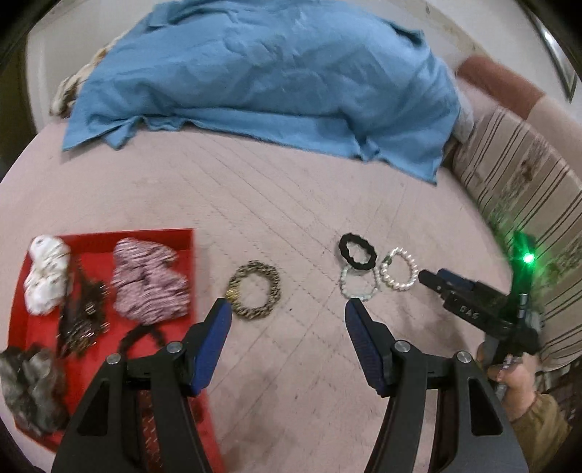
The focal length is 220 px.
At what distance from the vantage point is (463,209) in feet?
1.525

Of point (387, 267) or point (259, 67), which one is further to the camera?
point (259, 67)

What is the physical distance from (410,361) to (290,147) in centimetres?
41.1

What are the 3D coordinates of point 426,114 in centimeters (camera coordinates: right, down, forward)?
(36.3, -34.2, 43.4)

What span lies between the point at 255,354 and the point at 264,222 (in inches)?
6.27

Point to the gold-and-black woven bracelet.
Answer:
(255,290)

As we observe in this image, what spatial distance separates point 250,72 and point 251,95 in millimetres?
51

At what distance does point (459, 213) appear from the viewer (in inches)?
17.36

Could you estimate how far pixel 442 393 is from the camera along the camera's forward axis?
0.056 metres

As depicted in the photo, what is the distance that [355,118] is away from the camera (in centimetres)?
42.7

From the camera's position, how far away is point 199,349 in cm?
7.3

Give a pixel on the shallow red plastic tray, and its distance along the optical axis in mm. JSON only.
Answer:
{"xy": [104, 240], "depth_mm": 179}

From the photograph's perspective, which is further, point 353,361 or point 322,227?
point 322,227

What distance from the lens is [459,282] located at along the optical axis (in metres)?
0.237

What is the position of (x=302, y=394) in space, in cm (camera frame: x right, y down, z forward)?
(1.2, 13.7, 17.0)

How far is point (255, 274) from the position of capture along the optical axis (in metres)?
0.236

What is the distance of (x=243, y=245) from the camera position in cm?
25.3

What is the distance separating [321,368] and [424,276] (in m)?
0.163

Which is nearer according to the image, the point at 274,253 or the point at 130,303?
the point at 130,303
